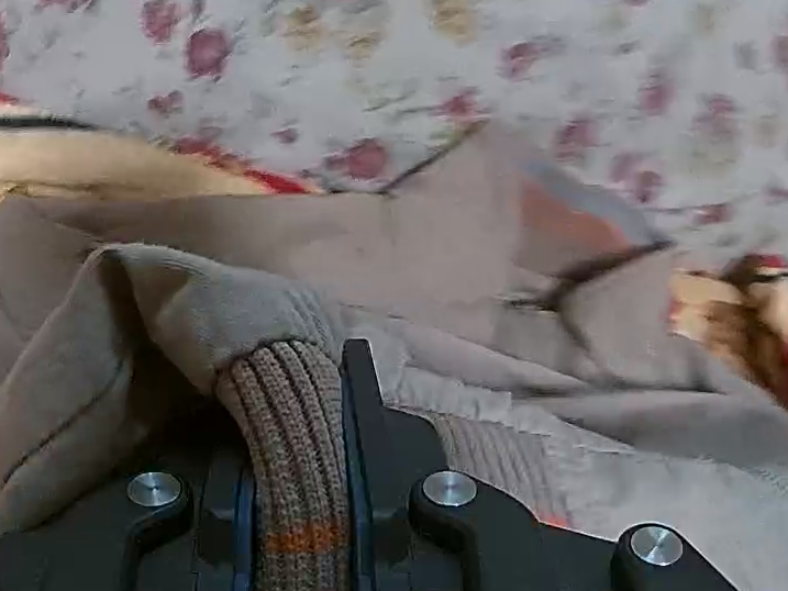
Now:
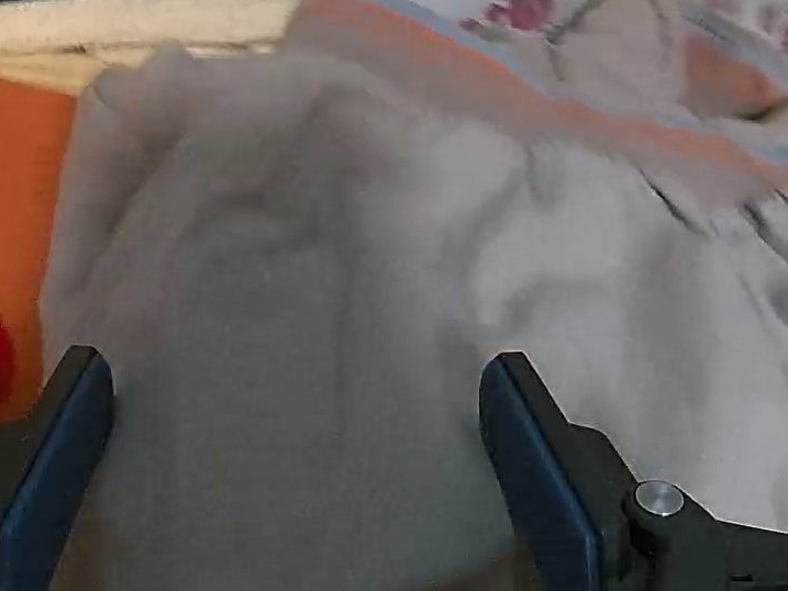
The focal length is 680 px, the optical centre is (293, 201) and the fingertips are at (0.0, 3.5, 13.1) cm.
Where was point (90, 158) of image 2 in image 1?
out of view
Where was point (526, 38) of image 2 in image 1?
[360, 189]
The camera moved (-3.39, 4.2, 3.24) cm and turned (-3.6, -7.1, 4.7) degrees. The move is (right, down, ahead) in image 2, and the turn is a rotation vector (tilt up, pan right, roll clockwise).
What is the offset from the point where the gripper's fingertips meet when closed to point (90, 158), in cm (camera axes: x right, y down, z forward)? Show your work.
Match in image 1: out of view, so can't triangulate
Depth ≈ 18.7 cm
Right of the camera ≈ -5.8 cm
Down from the camera ≈ -1.2 cm
Offset = (right, down, depth) - fingertips = (-5.8, -1.2, 18.7) - (0.0, 3.5, 13.1) = (-5.8, -4.7, 5.6) cm
If I closed now, would that point be between the fingertips? no
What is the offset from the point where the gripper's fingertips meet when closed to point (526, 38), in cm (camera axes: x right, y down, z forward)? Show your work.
Match in image 1: (360, 189)
Lens distortion: too large to triangulate
Depth ≈ 27.0 cm
Right of the camera ≈ 9.9 cm
Down from the camera ≈ -6.9 cm
Offset = (right, down, depth) - fingertips = (9.9, -6.9, 27.0) - (0.0, 3.5, 13.1) = (9.9, -10.4, 13.9) cm
If I closed now, would that point be between the fingertips? no
